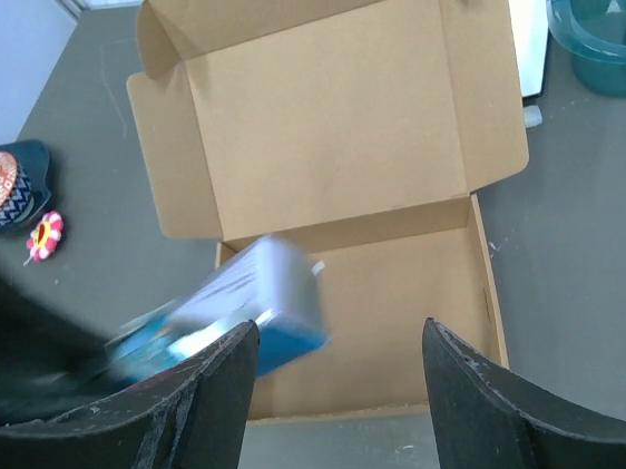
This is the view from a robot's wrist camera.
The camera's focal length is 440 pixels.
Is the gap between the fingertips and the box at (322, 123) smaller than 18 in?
Yep.

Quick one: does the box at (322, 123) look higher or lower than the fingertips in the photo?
Higher.

